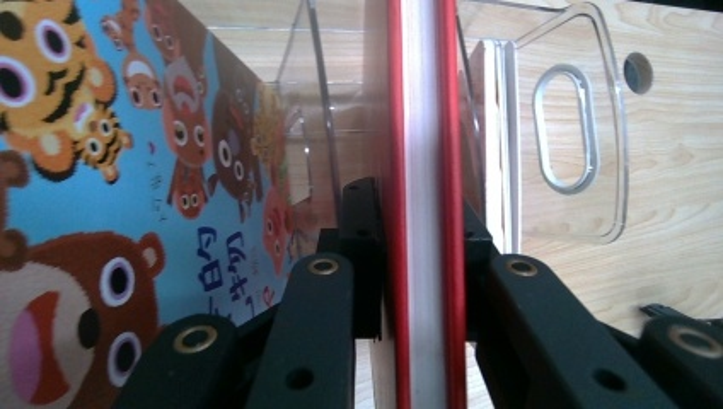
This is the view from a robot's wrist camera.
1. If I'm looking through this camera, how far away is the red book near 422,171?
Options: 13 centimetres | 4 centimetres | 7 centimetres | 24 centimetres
7 centimetres
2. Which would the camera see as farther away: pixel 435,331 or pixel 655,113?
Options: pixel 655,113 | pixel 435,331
pixel 655,113
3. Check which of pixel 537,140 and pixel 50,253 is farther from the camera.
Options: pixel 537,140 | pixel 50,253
pixel 537,140
